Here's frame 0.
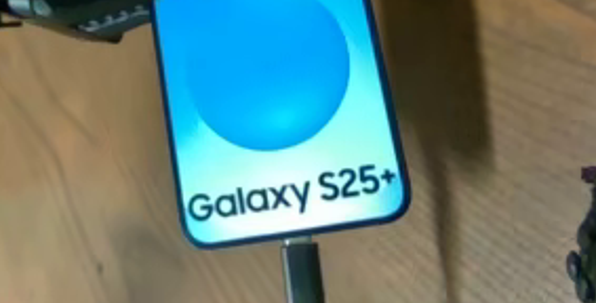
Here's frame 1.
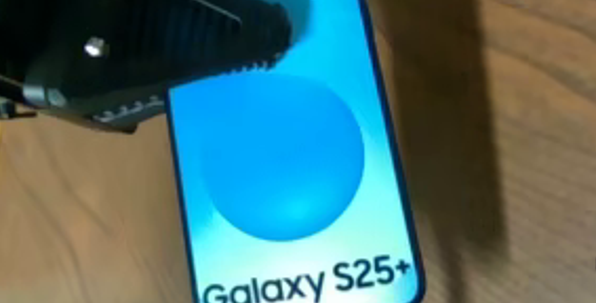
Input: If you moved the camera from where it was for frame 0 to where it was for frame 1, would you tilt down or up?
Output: up
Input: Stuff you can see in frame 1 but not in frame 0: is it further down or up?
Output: up
